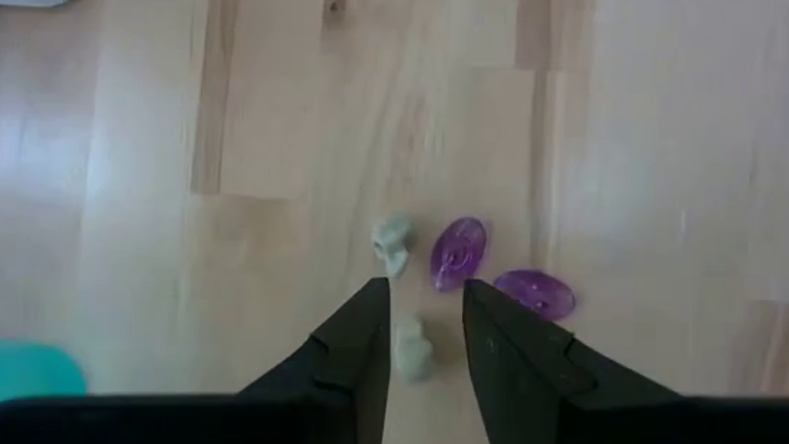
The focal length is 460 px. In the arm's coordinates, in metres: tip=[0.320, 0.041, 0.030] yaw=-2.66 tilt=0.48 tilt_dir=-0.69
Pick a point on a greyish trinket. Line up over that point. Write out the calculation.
Greyish trinket: pixel (411, 346)
Going straight down, the gripper lands at: (441, 289)
Gap right in the image ≈ -0.010 m
Gap up in the image ≈ -0.019 m
Image right, in the arm's axes = (cos(yaw), sin(yaw)) = (cos(-2.66), sin(-2.66)) = (-0.886, -0.463)
Image up, in the arm's axes = (-sin(yaw), cos(yaw)) = (0.463, -0.886)
Move = gap right × image right + gap up × image up = -0.010 × (-0.886, -0.463) + (-0.019) × (0.463, -0.886) = (0.000, 0.021) m
Goal = tip + move = (0.320, 0.041) + (0.000, 0.021) = (0.320, 0.062) m
Length of the move = √(0.000² + 0.021²) = 0.021 m
Already lined up (within 0.02 m)? 0.021 ≥ 0.02, so no
